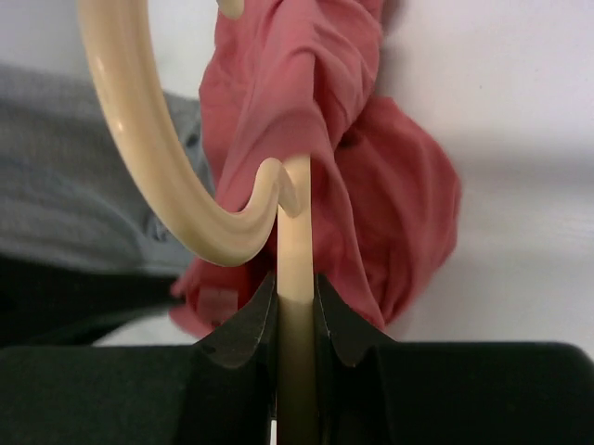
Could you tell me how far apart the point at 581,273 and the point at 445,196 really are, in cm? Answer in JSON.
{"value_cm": 8.4}
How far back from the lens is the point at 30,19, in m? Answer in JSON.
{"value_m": 0.637}
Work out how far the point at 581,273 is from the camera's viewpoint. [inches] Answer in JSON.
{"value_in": 7.9}
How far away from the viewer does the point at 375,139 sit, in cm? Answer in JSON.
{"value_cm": 24.8}
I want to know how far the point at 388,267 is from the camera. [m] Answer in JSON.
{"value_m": 0.257}
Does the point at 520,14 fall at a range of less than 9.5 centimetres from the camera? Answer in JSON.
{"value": false}
